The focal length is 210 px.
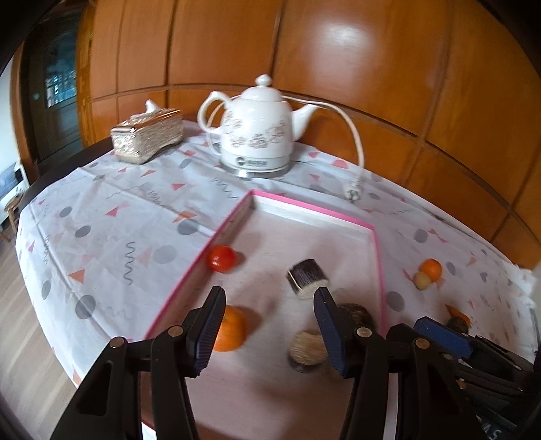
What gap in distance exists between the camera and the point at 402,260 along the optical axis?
0.894 ft

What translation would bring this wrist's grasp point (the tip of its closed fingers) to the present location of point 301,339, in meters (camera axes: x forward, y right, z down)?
(0.020, 0.027, 0.048)

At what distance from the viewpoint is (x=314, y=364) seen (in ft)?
0.441

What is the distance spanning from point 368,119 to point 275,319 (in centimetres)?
45.3

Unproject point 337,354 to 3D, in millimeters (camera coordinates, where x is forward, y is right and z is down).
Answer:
(70, 28, 47)

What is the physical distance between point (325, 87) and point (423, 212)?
372mm

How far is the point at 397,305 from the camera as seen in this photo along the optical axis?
0.211m

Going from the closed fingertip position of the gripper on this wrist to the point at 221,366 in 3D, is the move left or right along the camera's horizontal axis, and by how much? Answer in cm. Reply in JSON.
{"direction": "left", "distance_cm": 3.8}

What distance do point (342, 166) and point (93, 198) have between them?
1.737 feet

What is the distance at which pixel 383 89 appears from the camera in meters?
0.318

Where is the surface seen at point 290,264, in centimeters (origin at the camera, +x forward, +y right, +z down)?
(23.7, 2.6, 3.3)

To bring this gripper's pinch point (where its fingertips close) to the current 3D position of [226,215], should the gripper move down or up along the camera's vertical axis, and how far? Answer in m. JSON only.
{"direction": "up", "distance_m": 0.063}

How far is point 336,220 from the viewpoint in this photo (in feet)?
0.929

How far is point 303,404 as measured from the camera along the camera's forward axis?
0.416 ft

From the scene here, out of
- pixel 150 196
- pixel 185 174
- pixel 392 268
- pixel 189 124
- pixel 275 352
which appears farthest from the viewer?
pixel 189 124

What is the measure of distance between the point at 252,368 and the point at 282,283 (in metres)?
0.095

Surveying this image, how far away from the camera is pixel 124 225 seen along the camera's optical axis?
253 mm

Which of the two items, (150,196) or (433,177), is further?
(433,177)

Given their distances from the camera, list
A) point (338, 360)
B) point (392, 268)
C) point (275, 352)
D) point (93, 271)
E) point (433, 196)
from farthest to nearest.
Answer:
1. point (433, 196)
2. point (392, 268)
3. point (93, 271)
4. point (275, 352)
5. point (338, 360)

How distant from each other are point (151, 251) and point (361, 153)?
0.369m

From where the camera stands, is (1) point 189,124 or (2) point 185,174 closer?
(2) point 185,174

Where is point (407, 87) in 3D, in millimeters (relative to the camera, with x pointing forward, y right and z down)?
(286, 302, -322)

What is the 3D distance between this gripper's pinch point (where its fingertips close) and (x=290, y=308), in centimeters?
7.8

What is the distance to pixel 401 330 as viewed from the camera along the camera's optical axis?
0.335 ft

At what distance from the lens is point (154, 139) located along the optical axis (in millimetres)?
404

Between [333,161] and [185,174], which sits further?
[333,161]

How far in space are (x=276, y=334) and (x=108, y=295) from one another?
18.2 centimetres
